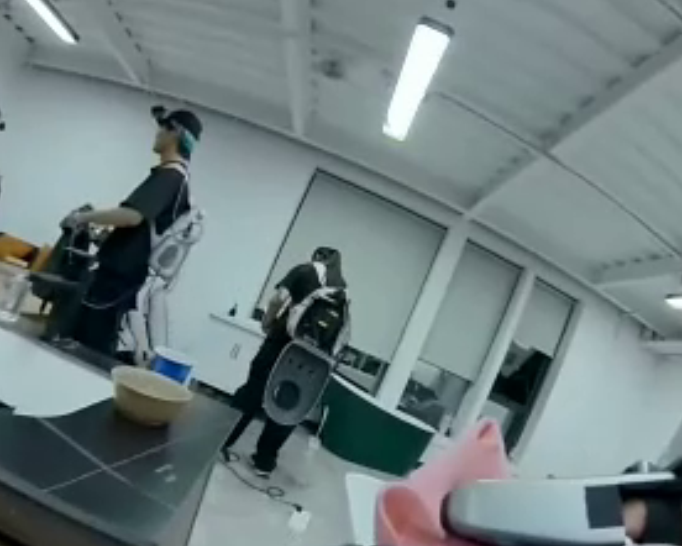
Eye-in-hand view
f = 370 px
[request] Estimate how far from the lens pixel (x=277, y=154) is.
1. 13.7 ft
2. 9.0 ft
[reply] 1.
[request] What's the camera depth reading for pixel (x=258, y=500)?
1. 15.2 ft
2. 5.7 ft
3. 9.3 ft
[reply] 2.
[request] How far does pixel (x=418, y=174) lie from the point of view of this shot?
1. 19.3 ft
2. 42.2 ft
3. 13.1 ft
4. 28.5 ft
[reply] 3.
